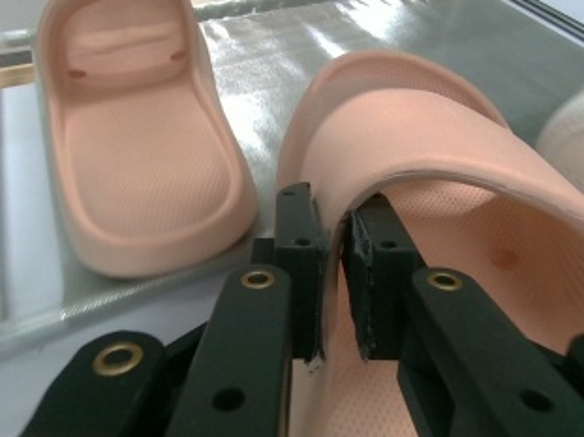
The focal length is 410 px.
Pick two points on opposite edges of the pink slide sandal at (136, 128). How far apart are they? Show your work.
Physical size ≈ 8.5 cm
Edge pixels: (52, 150), (220, 108)
Size in the image = sqrt((220 - 52)^2 + (150 - 108)^2) = 173 px
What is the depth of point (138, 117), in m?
0.22
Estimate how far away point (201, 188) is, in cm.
18.1
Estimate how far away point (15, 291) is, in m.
0.18
